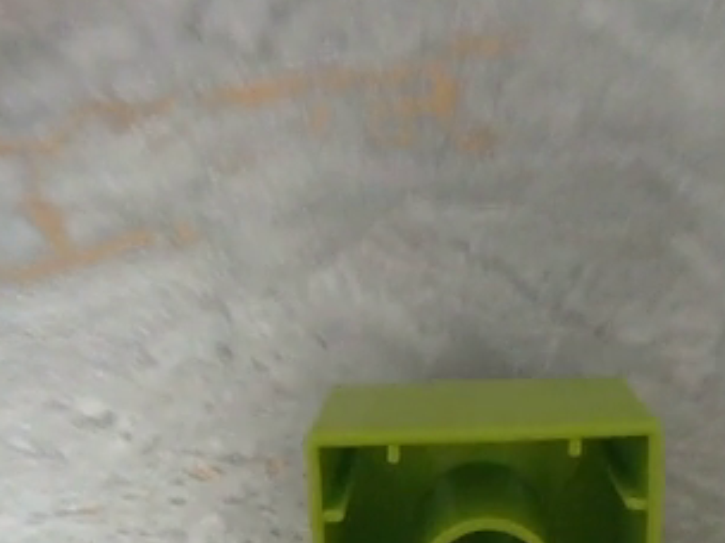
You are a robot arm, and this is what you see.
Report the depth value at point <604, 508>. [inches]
3.8 inches
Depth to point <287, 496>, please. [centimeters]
11.9 centimeters
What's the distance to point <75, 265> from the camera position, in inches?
4.8 inches
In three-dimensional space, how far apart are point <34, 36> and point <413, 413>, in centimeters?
6.9 centimeters
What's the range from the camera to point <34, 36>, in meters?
0.121 meters
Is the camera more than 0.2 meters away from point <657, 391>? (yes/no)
No
